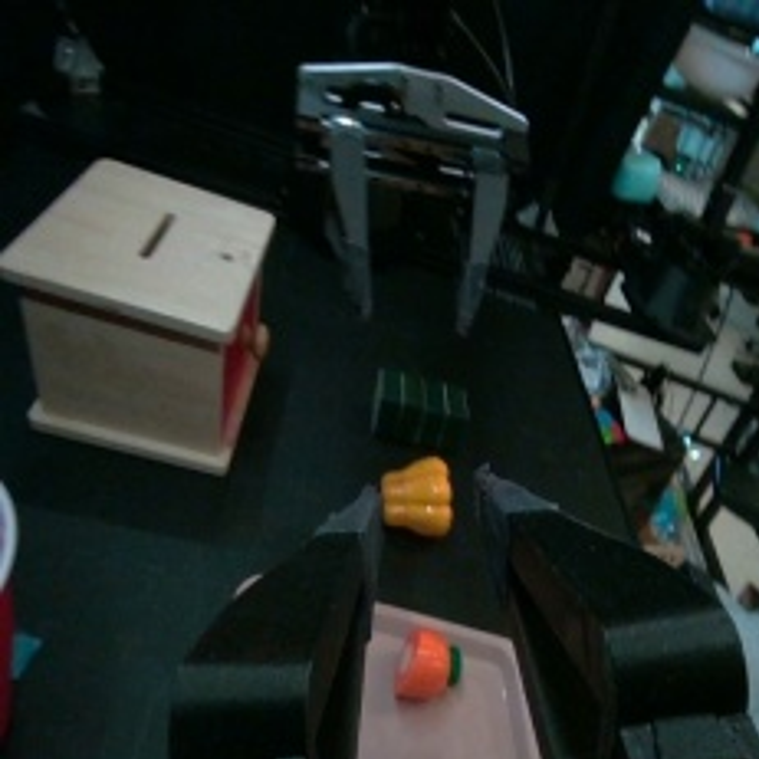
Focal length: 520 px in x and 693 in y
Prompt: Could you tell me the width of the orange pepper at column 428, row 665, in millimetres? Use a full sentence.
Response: The estimated width of the orange pepper at column 428, row 665 is 40 mm.

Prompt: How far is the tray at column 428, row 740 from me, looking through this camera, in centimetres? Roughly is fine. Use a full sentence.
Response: From the lens, the tray at column 428, row 740 is about 33 cm away.

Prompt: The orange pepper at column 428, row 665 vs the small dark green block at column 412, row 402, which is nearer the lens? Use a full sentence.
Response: Between the orange pepper at column 428, row 665 and the small dark green block at column 412, row 402, the lens is nearest to the orange pepper.

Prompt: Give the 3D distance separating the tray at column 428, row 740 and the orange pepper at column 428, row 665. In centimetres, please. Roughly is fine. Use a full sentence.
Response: Measured point to point, the tray at column 428, row 740 and the orange pepper at column 428, row 665 are 4 cm apart.

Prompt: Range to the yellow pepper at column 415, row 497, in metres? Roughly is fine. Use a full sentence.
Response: The yellow pepper at column 415, row 497 lies at roughly 0.41 m from the camera.

